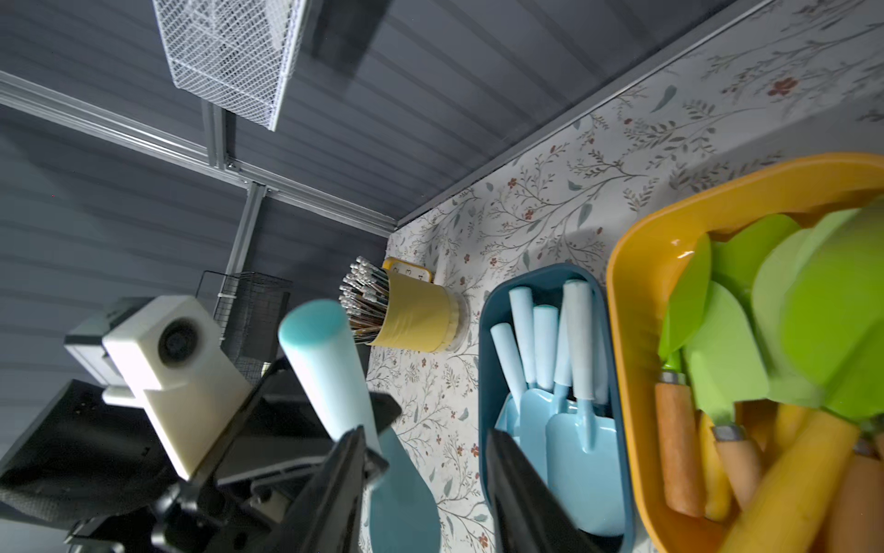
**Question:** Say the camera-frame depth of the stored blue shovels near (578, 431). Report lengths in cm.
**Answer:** 28.5 centimeters.

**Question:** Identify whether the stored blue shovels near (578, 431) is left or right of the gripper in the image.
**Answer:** Right.

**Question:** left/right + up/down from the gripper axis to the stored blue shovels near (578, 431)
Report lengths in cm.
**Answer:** Right 13.7 centimeters and down 16.2 centimeters.

